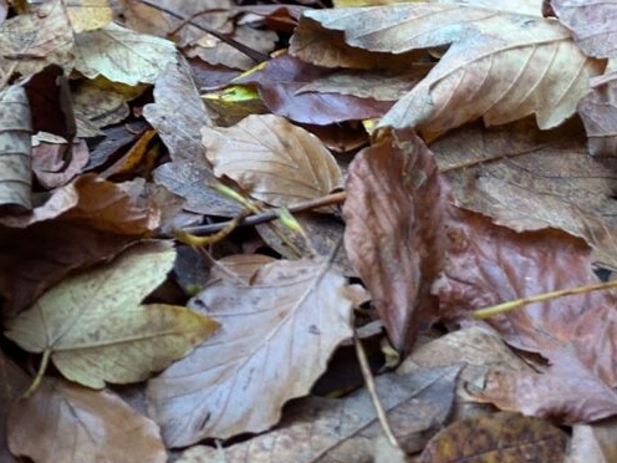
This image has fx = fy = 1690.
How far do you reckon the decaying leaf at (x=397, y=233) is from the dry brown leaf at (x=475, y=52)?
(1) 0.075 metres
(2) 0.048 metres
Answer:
(1)
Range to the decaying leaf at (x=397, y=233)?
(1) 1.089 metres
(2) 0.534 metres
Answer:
(2)
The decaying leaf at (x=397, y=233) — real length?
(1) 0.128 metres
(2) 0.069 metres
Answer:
(2)
